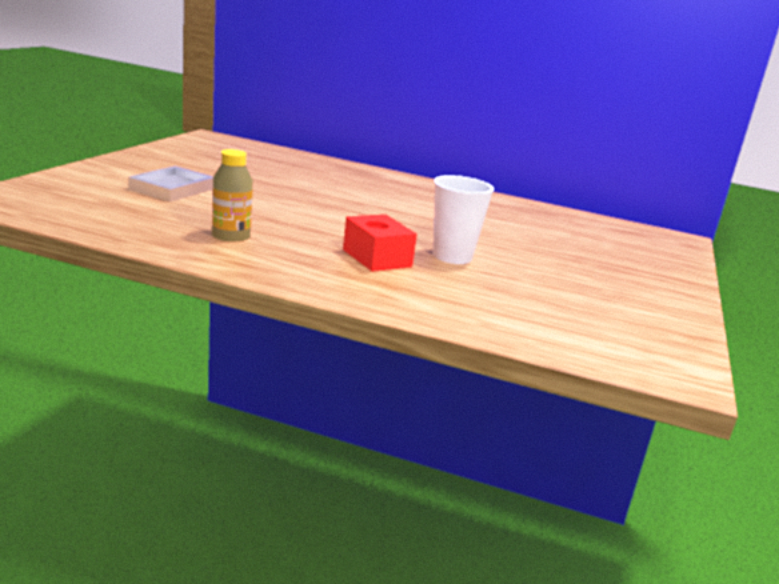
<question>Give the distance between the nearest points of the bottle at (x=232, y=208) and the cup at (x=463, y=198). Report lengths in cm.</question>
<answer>23.0 centimeters</answer>
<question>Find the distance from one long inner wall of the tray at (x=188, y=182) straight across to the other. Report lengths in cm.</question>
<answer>6.0 centimeters</answer>
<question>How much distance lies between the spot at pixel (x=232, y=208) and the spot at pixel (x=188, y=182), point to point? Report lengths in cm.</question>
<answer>20.1 centimeters</answer>
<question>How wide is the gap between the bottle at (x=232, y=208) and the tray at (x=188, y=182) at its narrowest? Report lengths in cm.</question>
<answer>12.4 centimeters</answer>
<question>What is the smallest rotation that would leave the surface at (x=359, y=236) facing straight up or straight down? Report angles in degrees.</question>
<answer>89 deg</answer>
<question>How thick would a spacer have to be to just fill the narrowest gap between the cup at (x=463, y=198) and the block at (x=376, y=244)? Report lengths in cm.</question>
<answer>4.5 centimeters</answer>
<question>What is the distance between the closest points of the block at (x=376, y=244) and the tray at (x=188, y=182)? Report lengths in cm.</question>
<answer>27.2 centimeters</answer>
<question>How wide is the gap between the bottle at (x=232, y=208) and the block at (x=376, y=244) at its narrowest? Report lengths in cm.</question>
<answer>11.9 centimeters</answer>
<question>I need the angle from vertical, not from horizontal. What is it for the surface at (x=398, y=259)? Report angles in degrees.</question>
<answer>0 deg</answer>
